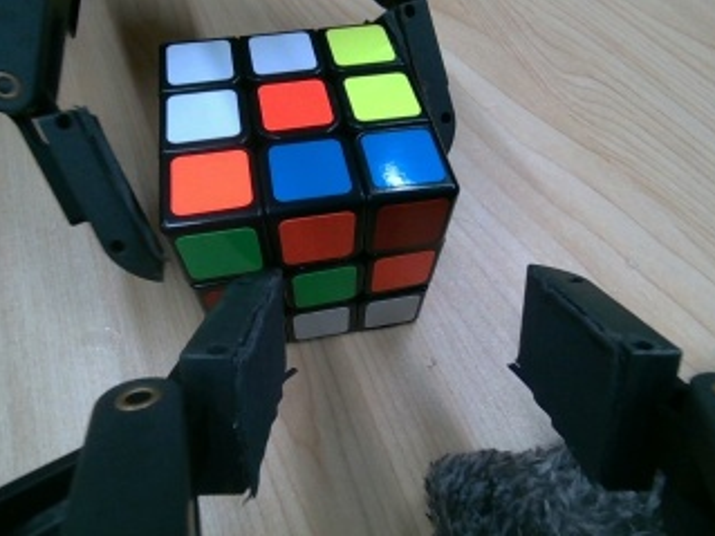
Q1. Compared with the spot now at the image centre, does the grey fuzzy cloth at x=500, y=492 slip out of the picture earlier or later when the camera turns right?
A: earlier B: later
A1. B: later

Q2. Would cropping away the left half of this picture keep the part of the grey fuzzy cloth at x=500, y=492 in view?
A: yes B: no
A2. A: yes

